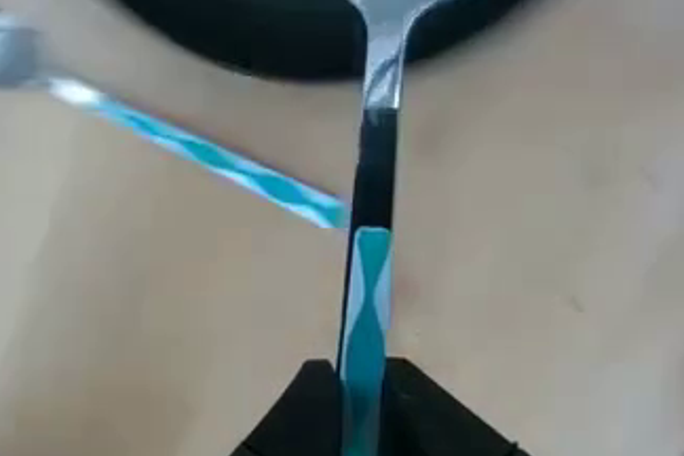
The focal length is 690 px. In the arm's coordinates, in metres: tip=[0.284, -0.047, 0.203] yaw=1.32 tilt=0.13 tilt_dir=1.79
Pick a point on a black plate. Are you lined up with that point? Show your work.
Black plate: pixel (241, 36)
Spot straight below the gripper: (261, 186)
Error right in the picture ≈ -0.007 m
Error up in the picture ≈ 0.064 m
Picture right, in the arm's axes = (cos(yaw), sin(yaw)) = (cos(1.32), sin(1.32)) = (0.248, 0.969)
Picture up, in the arm's axes = (-sin(yaw), cos(yaw)) = (-0.969, 0.248)
Move = error right × picture right + error up × picture up = -0.007 × (0.248, 0.969) + 0.064 × (-0.969, 0.248) = (-0.064, 0.009) m
Target = tip + move = (0.284, -0.047) + (-0.064, 0.009) = (0.220, -0.038) m
Length of the move = √((-0.064)² + 0.009²) = 0.065 m
Lined up (within 0.02 m)? 0.065 ≥ 0.02, so no
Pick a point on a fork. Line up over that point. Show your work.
Fork: pixel (117, 119)
Spot straight below the gripper: (261, 186)
Error right in the picture ≈ -0.062 m
Error up in the picture ≈ 0.031 m
Picture right, in the arm's axes = (cos(yaw), sin(yaw)) = (cos(1.32), sin(1.32)) = (0.248, 0.969)
Picture up, in the arm's axes = (-sin(yaw), cos(yaw)) = (-0.969, 0.248)
Move = error right × picture right + error up × picture up = -0.062 × (0.248, 0.969) + 0.031 × (-0.969, 0.248) = (-0.045, -0.052) m
Target = tip + move = (0.284, -0.047) + (-0.045, -0.052) = (0.239, -0.099) m
Length of the move = √((-0.045)² + (-0.052)²) = 0.069 m
Lined up to begin with (within 0.02 m)? 0.069 ≥ 0.02, so no
